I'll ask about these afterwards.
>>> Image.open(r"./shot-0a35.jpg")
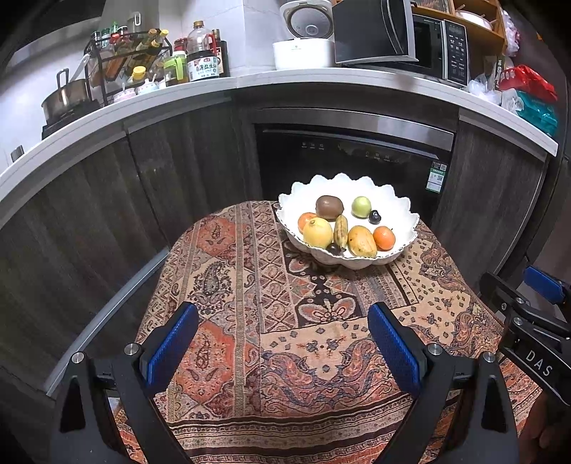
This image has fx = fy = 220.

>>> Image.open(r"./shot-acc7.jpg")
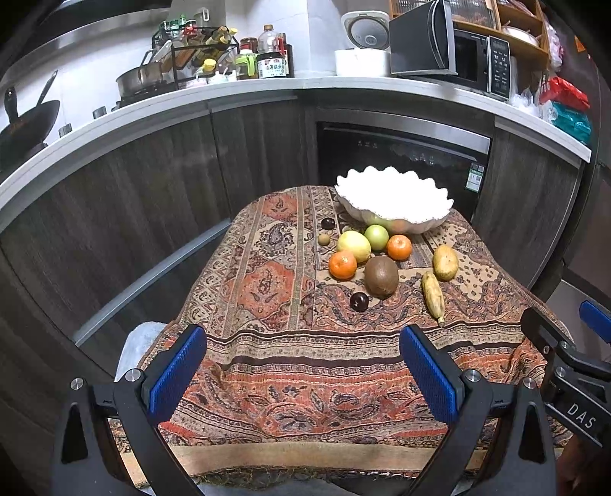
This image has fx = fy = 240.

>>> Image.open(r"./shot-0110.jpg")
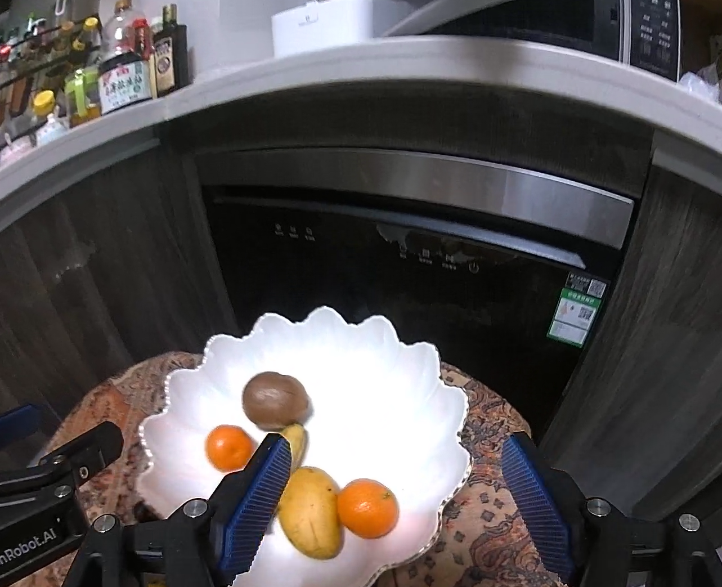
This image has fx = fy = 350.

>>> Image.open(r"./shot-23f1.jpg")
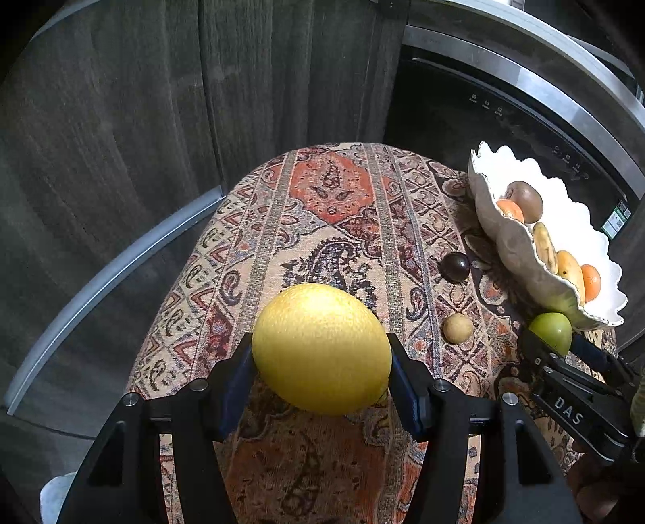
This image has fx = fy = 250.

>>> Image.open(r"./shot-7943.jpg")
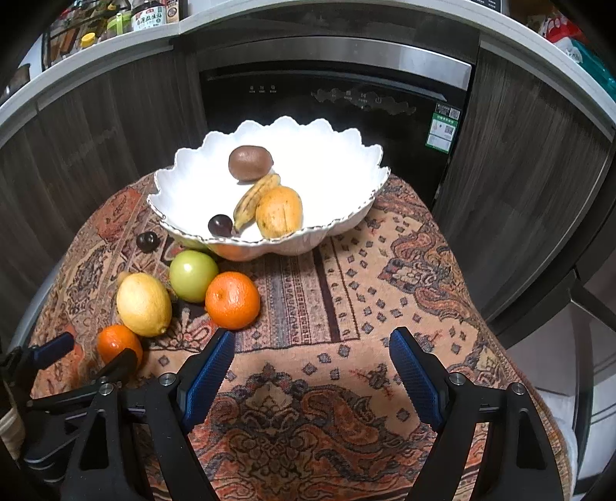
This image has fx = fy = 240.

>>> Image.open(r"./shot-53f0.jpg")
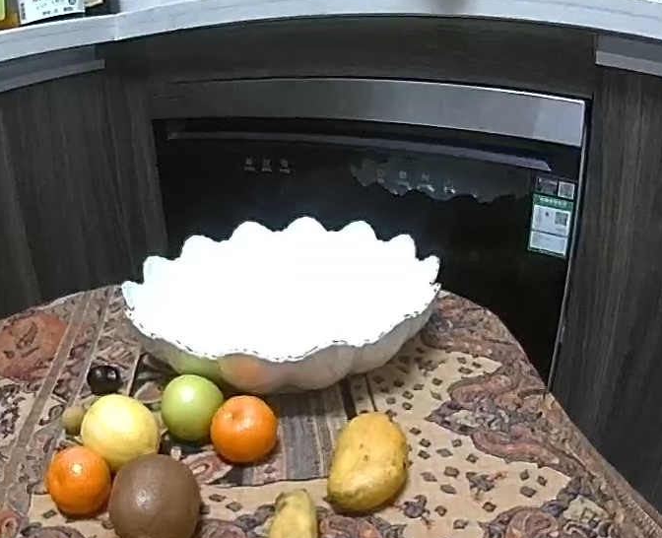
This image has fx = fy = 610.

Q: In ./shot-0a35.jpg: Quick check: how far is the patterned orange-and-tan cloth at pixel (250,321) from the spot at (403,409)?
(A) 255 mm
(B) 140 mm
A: A
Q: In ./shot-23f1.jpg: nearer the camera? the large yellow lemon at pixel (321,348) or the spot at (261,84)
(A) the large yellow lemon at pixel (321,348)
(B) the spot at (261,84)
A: A
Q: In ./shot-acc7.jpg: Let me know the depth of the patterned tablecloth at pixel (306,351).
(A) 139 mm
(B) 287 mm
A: B
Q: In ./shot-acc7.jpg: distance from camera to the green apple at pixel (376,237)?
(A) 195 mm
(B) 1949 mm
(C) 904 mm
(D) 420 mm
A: D
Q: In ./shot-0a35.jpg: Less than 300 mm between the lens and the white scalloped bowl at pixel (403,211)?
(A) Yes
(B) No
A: B
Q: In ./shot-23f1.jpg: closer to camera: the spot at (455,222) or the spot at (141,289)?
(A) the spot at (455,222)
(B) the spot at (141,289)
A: A
